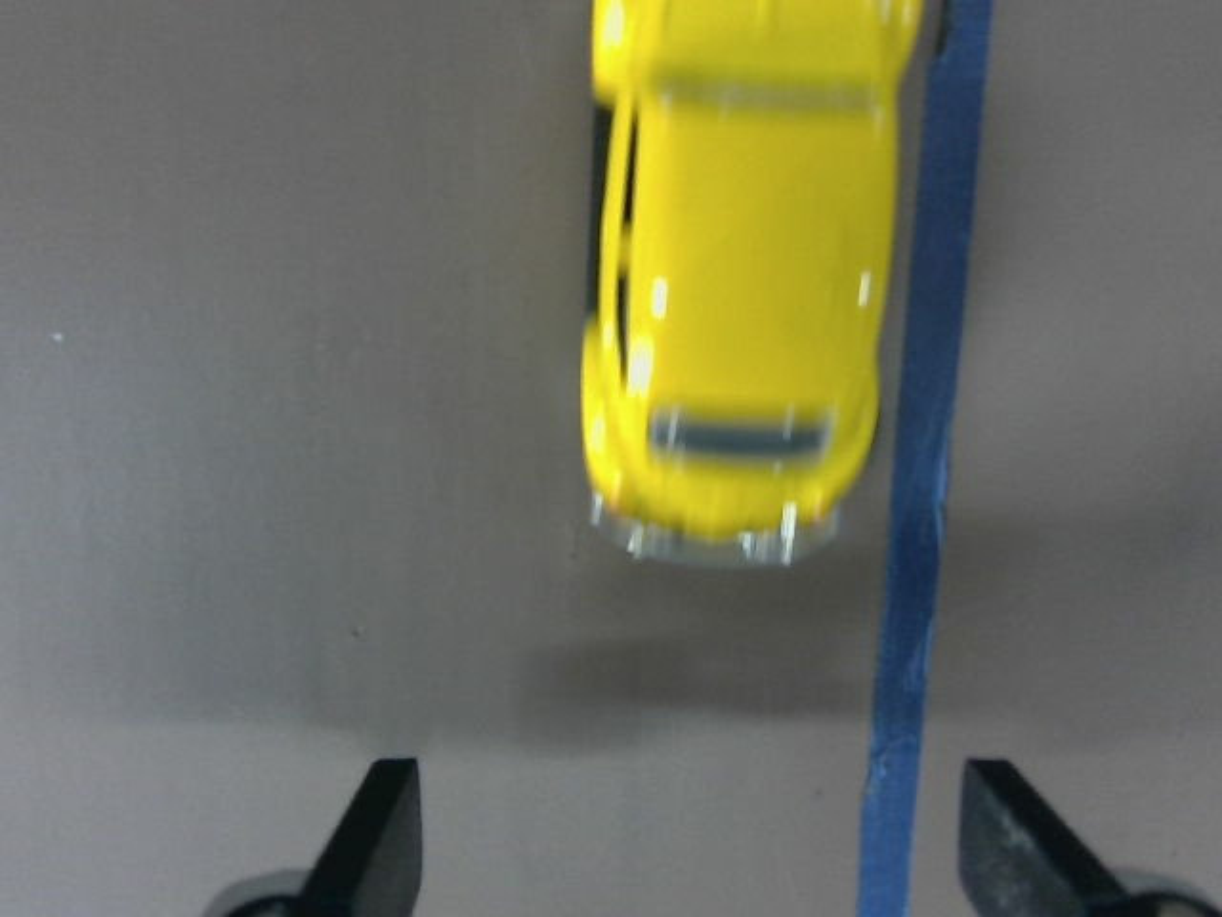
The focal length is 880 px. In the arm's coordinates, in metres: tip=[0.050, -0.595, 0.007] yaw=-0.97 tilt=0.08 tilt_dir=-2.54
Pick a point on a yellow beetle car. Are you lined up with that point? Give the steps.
Yellow beetle car: pixel (749, 157)
Where the gripper would land: (680, 748)
Offset right in the image ≈ 0.007 m
Offset up in the image ≈ 0.106 m
Image right, in the arm's axes = (cos(yaw), sin(yaw)) = (cos(-0.97), sin(-0.97)) = (0.565, -0.825)
Image up, in the arm's axes = (-sin(yaw), cos(yaw)) = (0.825, 0.565)
Move = offset right × image right + offset up × image up = 0.007 × (0.565, -0.825) + 0.106 × (0.825, 0.565) = (0.091, 0.054) m
New position = tip + move = (0.050, -0.595) + (0.091, 0.054) = (0.141, -0.541) m
Length of the move = √(0.091² + 0.054²) = 0.106 m
Lined up (within 0.02 m)? 0.106 ≥ 0.02, so no
